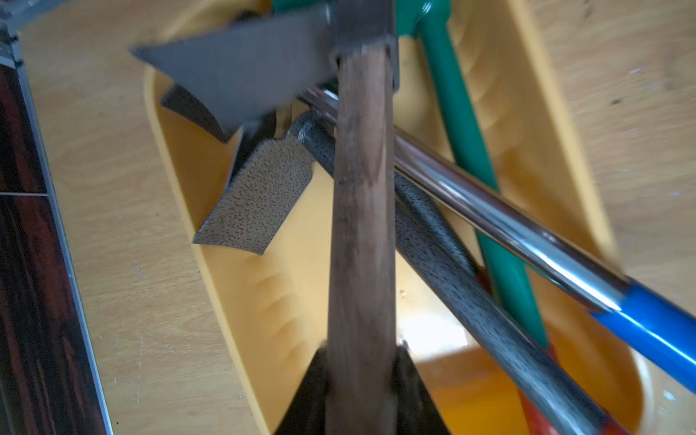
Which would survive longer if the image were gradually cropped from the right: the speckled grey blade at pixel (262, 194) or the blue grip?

the speckled grey blade

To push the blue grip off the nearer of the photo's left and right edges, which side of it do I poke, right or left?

left

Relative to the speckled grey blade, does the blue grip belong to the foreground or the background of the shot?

the foreground

